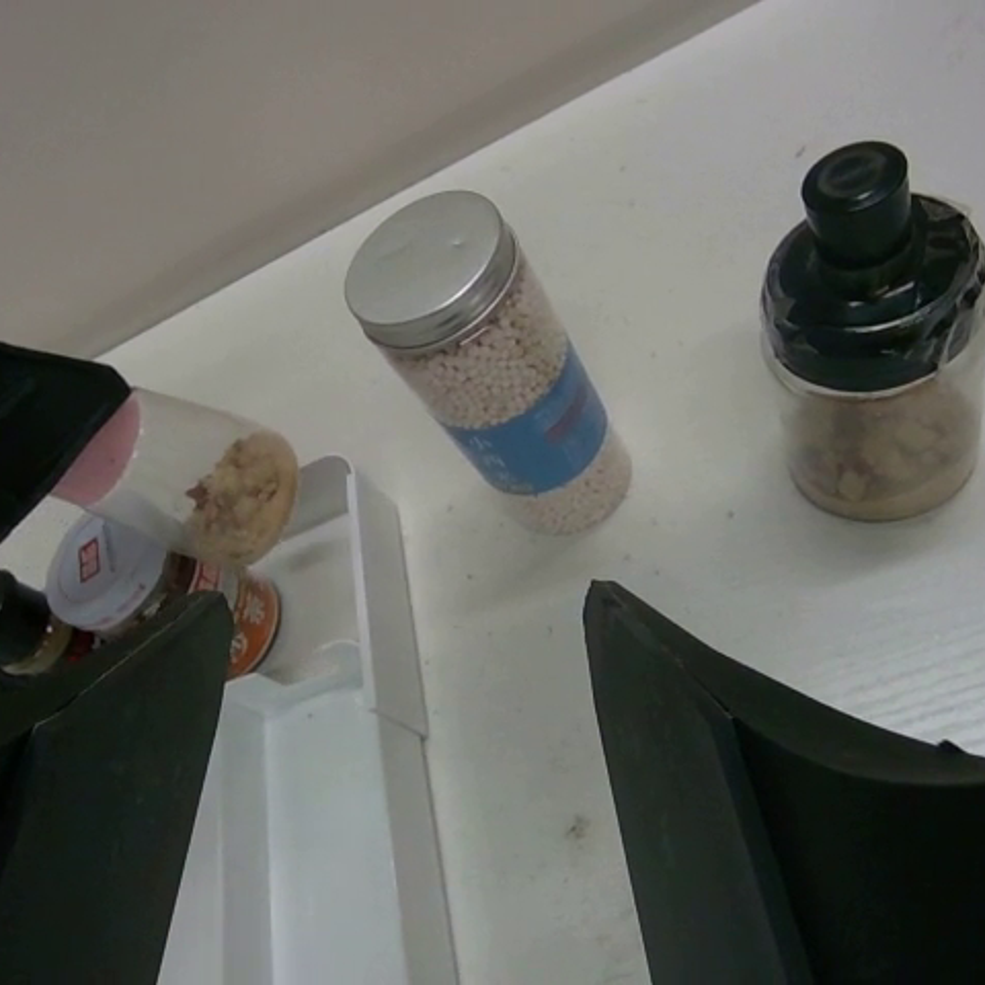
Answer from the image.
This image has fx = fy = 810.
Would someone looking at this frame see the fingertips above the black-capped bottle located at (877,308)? no
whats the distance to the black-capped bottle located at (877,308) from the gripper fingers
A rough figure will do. 16 cm
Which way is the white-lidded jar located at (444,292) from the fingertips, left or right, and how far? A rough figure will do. 1 cm right
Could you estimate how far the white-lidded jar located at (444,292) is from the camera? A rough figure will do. 25 cm
